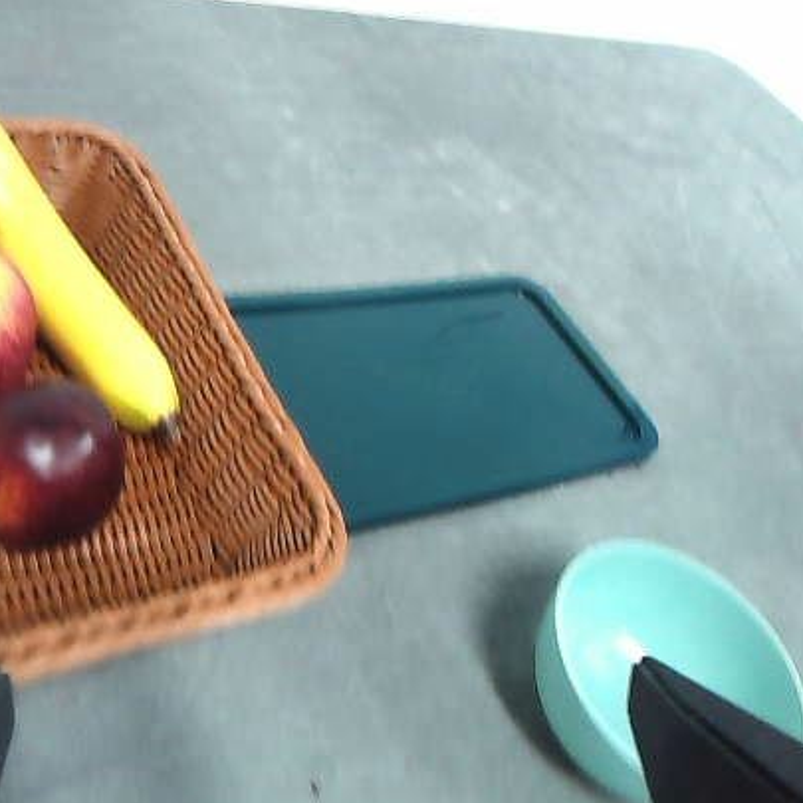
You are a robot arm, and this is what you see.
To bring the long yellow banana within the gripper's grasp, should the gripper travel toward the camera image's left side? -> Yes
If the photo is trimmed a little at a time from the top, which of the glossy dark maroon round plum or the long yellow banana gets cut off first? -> The long yellow banana
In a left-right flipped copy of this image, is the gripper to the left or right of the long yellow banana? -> Left
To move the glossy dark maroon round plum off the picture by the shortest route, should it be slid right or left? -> Left
